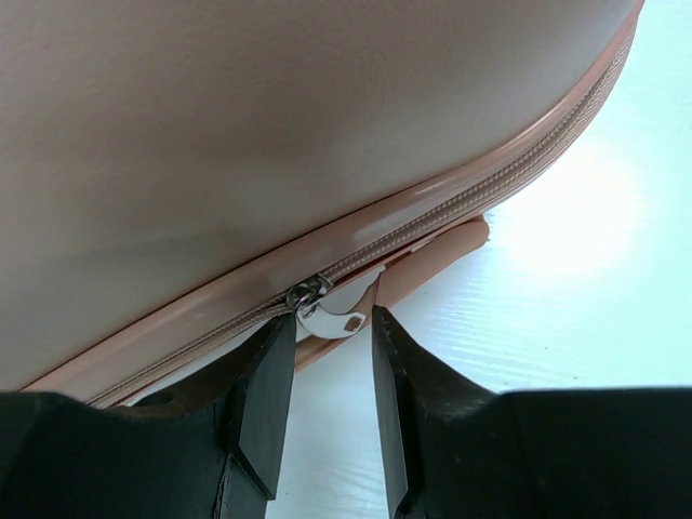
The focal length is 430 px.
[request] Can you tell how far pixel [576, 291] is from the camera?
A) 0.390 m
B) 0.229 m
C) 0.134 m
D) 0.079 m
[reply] B)
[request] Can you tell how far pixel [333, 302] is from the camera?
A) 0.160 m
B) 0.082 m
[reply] A)
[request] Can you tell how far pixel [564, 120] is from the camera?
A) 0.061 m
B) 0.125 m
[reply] B)
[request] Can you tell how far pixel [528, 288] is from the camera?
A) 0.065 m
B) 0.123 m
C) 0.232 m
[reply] C)
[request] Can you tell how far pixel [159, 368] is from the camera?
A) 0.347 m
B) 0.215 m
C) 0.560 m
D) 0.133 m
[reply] D)
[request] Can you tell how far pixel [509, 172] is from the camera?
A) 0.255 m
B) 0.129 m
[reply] B)
